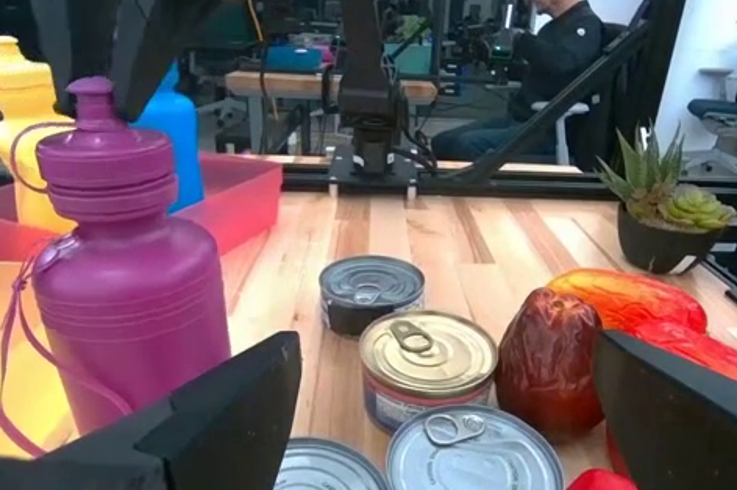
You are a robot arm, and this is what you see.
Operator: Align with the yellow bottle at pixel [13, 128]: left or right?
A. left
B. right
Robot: A
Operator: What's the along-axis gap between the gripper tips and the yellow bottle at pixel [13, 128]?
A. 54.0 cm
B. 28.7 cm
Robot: B
